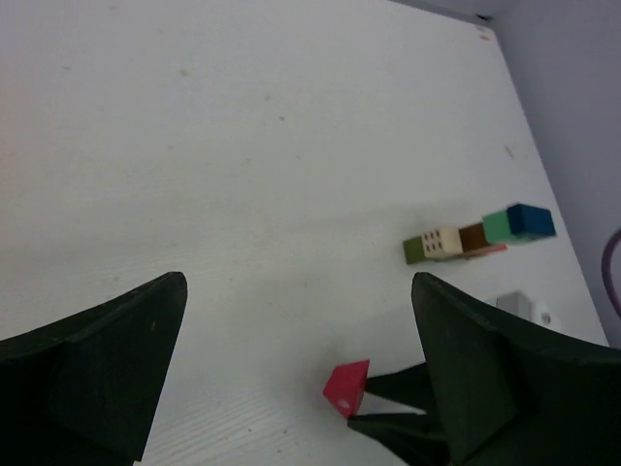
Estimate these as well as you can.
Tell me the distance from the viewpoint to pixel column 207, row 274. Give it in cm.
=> Approx. 33.3 centimetres.
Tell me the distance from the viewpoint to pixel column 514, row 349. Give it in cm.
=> Approx. 7.6 centimetres.
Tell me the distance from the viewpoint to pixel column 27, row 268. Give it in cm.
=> Approx. 26.8 centimetres.
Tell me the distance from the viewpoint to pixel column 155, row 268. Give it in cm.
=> Approx. 31.2 centimetres.
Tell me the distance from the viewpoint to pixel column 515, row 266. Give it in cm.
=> Approx. 57.8 centimetres.
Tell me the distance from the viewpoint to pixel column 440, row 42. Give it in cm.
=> Approx. 62.6 centimetres.
